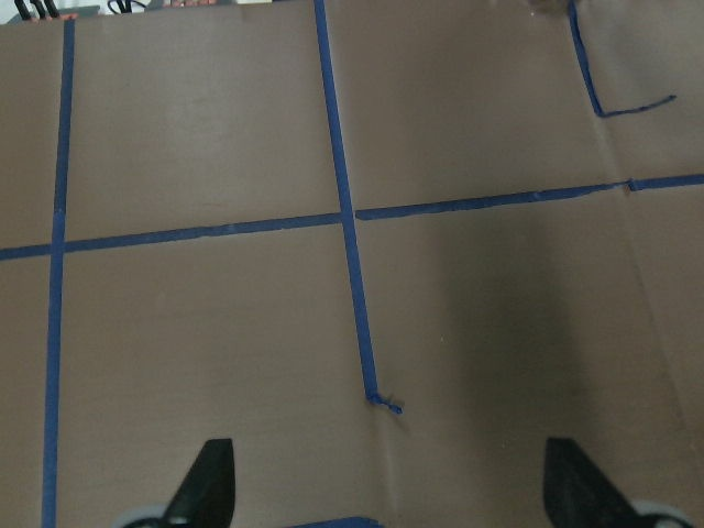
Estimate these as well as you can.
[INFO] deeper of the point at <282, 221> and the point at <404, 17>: the point at <404, 17>
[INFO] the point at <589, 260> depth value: 43.0cm
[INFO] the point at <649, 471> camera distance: 38.1cm
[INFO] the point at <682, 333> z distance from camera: 41.3cm
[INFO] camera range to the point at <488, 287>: 42.0cm
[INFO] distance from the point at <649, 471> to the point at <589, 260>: 16.8cm
